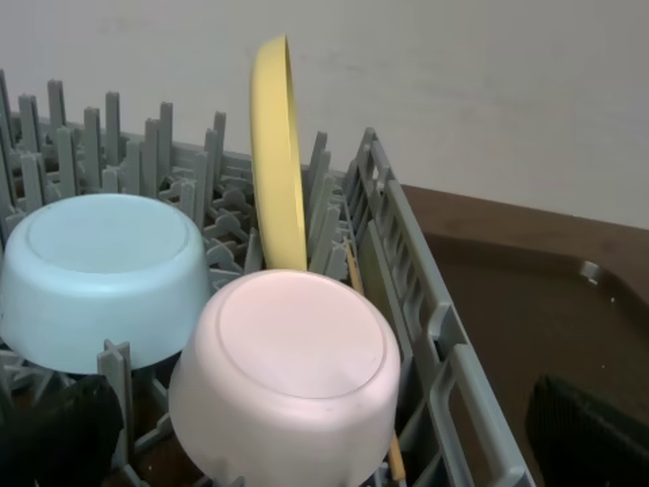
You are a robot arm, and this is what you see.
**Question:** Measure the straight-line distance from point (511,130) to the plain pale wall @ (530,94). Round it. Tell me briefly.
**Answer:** 2 in or so.

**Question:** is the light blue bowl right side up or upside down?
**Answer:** It's upside down, with its base facing up.

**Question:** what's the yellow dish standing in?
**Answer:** the grey dish rack

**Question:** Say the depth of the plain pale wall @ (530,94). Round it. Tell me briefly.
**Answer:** Looks like 23 in.

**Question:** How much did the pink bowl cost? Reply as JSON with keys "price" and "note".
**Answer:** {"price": null, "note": "can't tell the price from the photo"}

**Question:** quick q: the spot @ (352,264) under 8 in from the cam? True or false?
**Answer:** False.

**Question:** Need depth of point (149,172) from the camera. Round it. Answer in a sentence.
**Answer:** The depth is 16 in.

